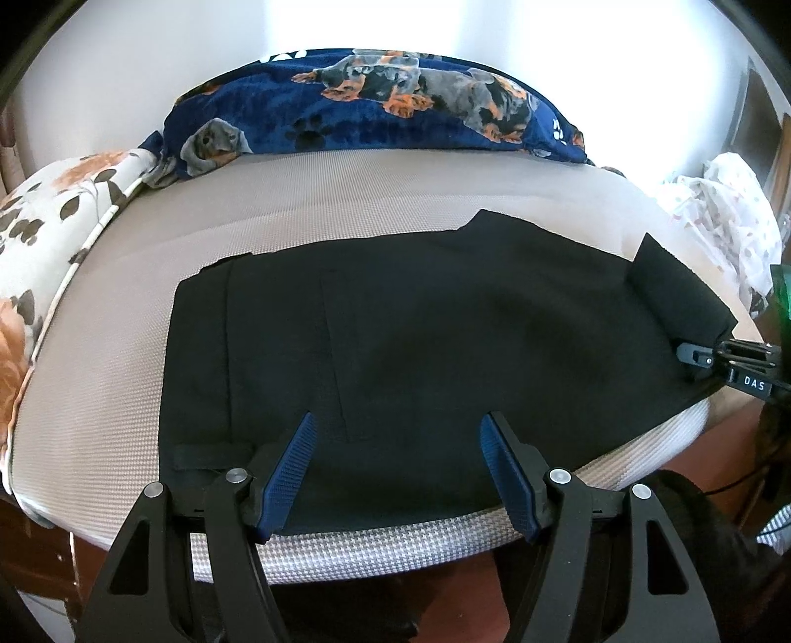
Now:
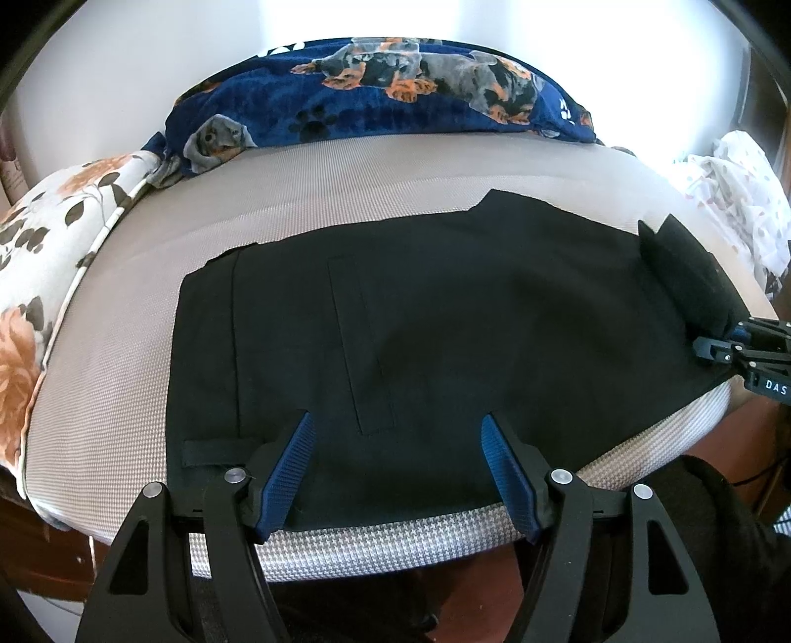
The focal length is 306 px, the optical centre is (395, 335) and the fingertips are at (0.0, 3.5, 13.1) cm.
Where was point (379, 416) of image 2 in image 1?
[367, 425]
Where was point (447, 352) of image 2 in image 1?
[433, 366]
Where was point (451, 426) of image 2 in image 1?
[437, 435]
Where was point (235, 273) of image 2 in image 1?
[228, 281]
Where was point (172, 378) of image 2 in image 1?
[166, 381]
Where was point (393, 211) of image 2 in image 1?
[385, 227]
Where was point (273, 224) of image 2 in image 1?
[267, 233]
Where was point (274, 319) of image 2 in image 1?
[266, 329]
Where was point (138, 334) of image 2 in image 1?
[129, 336]
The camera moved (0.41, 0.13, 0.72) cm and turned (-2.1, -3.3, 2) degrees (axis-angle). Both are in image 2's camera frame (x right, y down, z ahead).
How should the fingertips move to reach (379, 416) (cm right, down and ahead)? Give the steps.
Same point in image 1: (367, 425)
Lens distortion: too large to triangulate
Depth ≈ 14.4 cm
Right of the camera = (x − centre x) × depth ÷ focal length = (379 − 395) × 14.4 ÷ 306 = -0.8 cm
Down from the camera = (y − centre y) × depth ÷ focal length = (416 − 335) × 14.4 ÷ 306 = 3.8 cm
Offset = (right, down, depth) − fingertips = (-0.8, 3.8, 14.4) − (0.0, 3.5, 13.1) = (-0.8, 0.3, 1.3) cm
Would closing now pinch that exact spot? maybe
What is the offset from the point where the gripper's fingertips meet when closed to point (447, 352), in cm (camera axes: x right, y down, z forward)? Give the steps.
Same point in image 1: (433, 366)
Lens distortion: small
Corrected for the turn = (433, 366) rotated by (2.1, 3.3, -2) degrees = (452, 353)
Parallax in x = 452 − 447 = 5 px, too small to triangulate
Depth ≈ 16.4 cm
Right of the camera = (x − centre x) × depth ÷ focal length = (447 − 395) × 16.4 ÷ 306 = 2.8 cm
Down from the camera = (y − centre y) × depth ÷ focal length = (352 − 335) × 16.4 ÷ 306 = 0.9 cm
Offset = (right, down, depth) − fingertips = (2.8, 0.9, 16.4) − (0.0, 3.5, 13.1) = (2.8, -2.6, 3.3) cm
Would closing now pinch that exact spot? no
